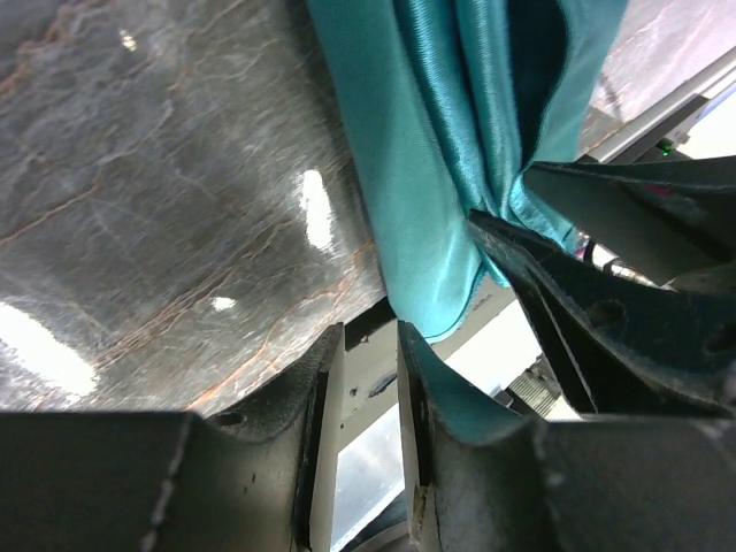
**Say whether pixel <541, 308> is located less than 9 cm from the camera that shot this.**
No

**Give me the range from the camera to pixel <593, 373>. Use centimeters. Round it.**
13 cm

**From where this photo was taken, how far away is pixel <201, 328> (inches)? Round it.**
5 in

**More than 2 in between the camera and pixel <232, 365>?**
Yes

